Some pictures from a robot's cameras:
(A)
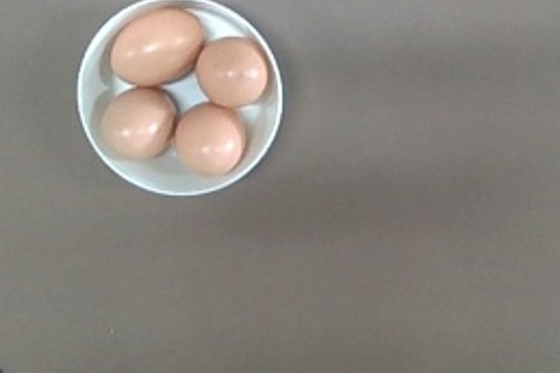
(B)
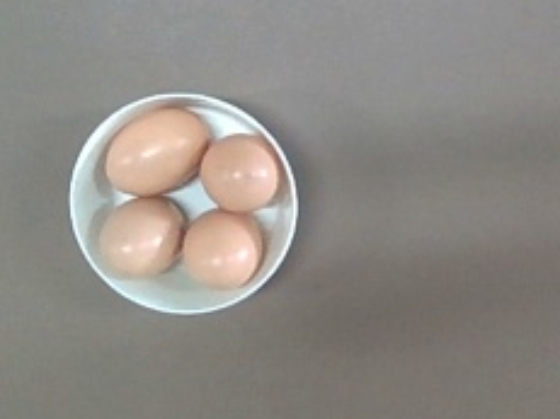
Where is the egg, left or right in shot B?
left
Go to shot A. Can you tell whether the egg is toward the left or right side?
left
